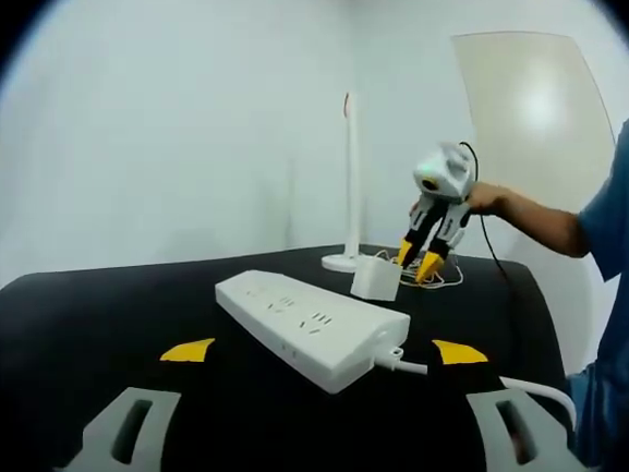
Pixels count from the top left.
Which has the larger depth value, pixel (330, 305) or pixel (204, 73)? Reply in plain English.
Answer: Pixel (204, 73), by depth.
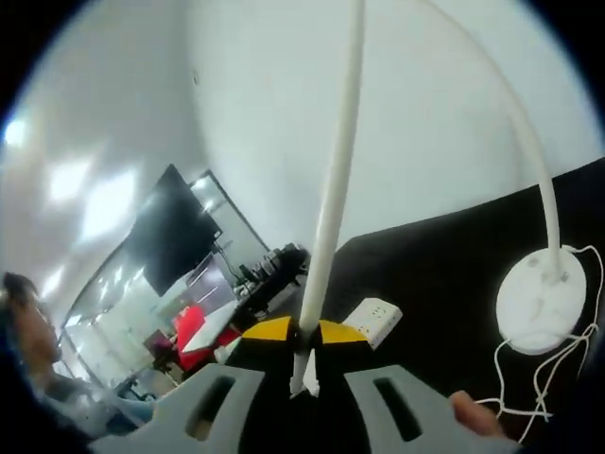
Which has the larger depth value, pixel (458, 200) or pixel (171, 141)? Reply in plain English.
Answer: Pixel (171, 141), by depth.
